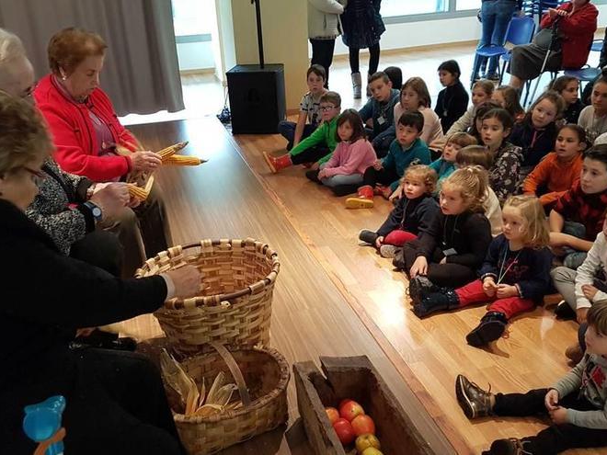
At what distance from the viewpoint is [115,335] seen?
84.3 inches

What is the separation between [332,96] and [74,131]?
7.02ft

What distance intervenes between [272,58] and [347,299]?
334cm

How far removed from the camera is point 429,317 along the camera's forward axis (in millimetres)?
2488

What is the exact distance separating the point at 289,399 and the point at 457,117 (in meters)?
3.06

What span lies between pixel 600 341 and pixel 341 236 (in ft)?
5.30

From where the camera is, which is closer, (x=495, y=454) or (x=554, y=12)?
(x=495, y=454)

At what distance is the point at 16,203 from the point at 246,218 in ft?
6.75

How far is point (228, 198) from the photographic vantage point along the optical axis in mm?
3426

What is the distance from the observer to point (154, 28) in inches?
198

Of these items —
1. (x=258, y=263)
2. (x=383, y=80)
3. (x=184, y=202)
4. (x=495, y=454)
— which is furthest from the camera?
(x=383, y=80)

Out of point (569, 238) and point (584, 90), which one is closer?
point (569, 238)

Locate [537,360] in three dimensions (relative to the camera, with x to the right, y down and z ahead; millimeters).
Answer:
(856, 488, 2213)

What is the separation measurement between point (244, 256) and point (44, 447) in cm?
110

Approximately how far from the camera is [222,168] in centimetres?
384

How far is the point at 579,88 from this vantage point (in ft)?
14.6

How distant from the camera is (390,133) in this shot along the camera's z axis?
4.07 metres

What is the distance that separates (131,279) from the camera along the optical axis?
1.32m

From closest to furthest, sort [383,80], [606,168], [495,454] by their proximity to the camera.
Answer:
[495,454], [606,168], [383,80]

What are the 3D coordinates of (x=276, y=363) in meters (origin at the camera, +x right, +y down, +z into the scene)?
(-0.08, 0.40, 1.77)

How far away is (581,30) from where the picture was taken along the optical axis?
4670 mm

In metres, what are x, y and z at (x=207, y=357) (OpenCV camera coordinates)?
(-0.29, 0.39, 1.77)

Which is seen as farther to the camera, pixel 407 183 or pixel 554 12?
pixel 554 12
